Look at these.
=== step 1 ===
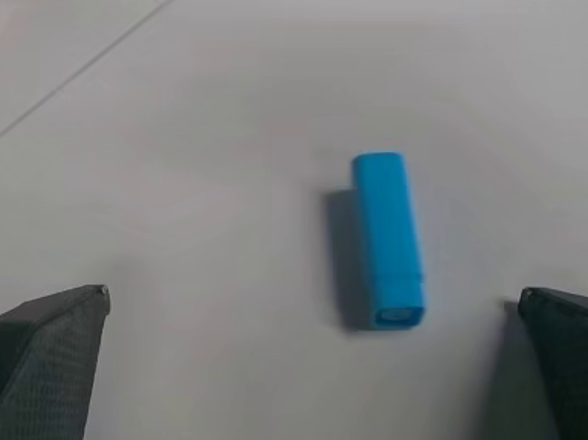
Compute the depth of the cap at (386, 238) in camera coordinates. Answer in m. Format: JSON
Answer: {"answer_m": 0.101}
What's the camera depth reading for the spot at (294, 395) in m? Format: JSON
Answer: {"answer_m": 0.096}
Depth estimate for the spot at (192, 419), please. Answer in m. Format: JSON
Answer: {"answer_m": 0.093}
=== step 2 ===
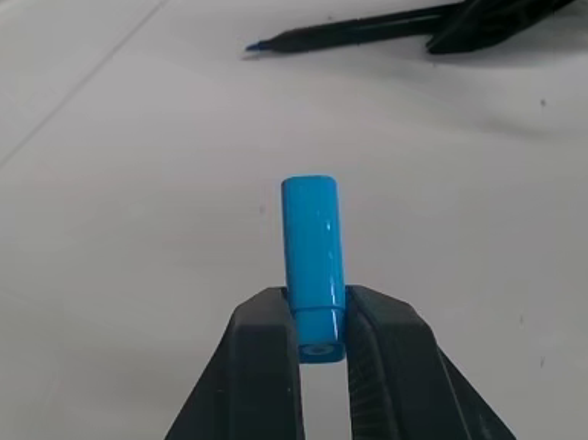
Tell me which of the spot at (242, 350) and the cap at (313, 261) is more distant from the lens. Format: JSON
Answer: {"answer": "cap at (313, 261)"}
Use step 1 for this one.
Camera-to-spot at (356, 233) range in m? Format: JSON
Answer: {"answer_m": 0.113}
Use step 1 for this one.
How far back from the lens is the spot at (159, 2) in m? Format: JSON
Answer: {"answer_m": 0.158}
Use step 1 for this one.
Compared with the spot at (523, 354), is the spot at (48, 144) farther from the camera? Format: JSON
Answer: {"answer": true}
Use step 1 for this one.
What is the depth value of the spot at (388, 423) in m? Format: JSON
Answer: {"answer_m": 0.092}
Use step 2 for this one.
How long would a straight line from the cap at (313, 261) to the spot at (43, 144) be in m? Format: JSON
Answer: {"answer_m": 0.193}
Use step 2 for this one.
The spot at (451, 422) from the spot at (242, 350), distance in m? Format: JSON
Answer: {"answer_m": 0.027}
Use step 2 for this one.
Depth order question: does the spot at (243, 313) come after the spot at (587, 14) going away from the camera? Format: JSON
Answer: {"answer": false}
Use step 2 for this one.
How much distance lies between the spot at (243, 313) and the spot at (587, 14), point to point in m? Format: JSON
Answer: {"answer_m": 0.253}
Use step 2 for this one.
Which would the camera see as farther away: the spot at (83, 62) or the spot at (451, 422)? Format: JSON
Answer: {"answer": "spot at (83, 62)"}
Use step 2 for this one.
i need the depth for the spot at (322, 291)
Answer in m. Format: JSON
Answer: {"answer_m": 0.096}
